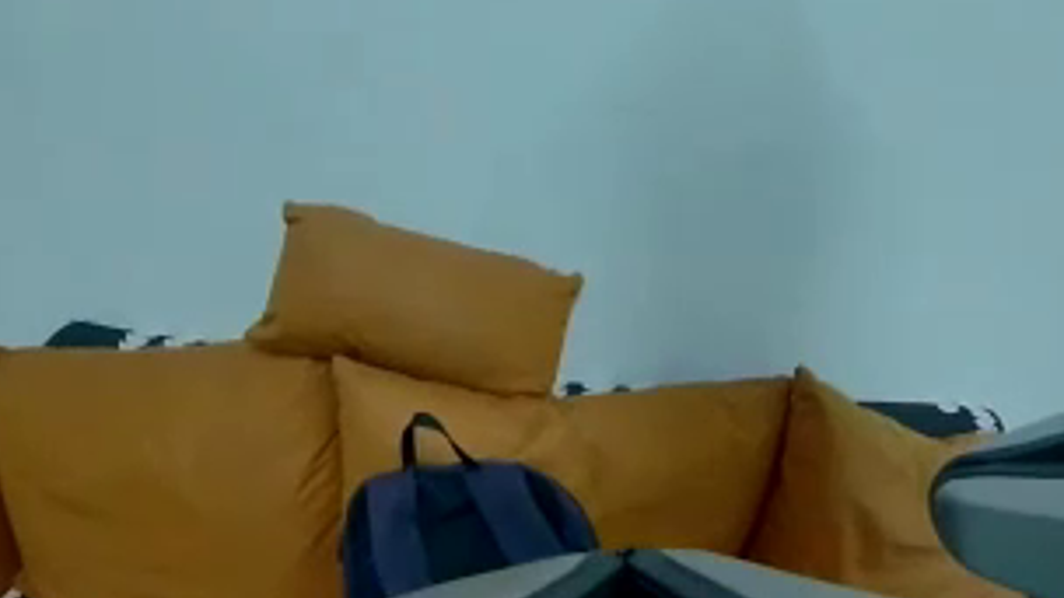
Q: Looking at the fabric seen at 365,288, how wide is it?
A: around 14.8 cm
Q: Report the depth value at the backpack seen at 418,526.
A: around 40.4 cm
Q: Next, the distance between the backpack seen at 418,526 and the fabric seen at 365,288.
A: around 25.7 cm
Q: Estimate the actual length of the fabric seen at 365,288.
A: around 32.9 cm
